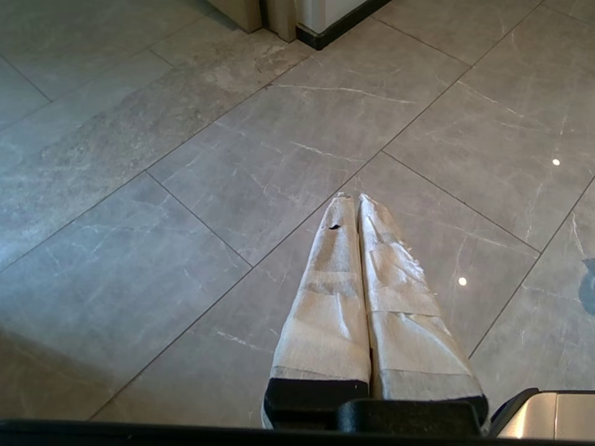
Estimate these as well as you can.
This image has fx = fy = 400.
Q1. Where along the depth axis is pixel x=469, y=109, counting from the camera in centimetres?
A1. 101.5 centimetres.

Q2. how far apart pixel x=297, y=124 and pixel x=380, y=45
(Unit: centimetres)
A2. 39.8 centimetres.

Q3. Which is at a greater distance from the camera, pixel x=26, y=181 or pixel x=380, y=45?
A3. Pixel x=380, y=45.

Q4. How much distance separates the camera from pixel x=297, y=124 in centimetres?
A4. 101.4 centimetres.

Q5. What's the depth to pixel x=147, y=400 in centimetres?
A5. 68.5 centimetres.

Q6. Where along the depth axis is pixel x=137, y=21, counting from the camera in centimetres?
A6. 129.5 centimetres.

Q7. How far is pixel x=125, y=279 from where the picture was taken in centimetres?
A7. 80.7 centimetres.

